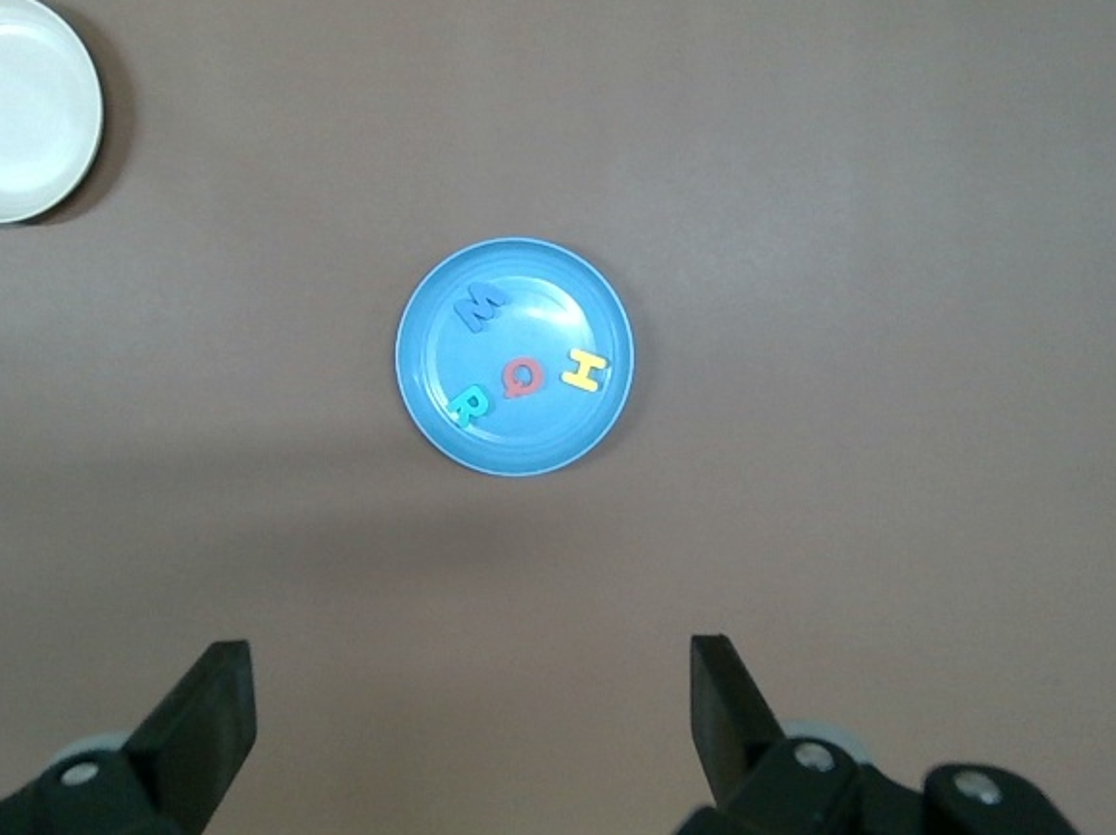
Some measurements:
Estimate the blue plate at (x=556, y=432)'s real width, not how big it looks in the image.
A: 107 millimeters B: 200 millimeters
B: 200 millimeters
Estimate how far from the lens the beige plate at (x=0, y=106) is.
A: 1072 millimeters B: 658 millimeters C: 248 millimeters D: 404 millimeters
B: 658 millimeters
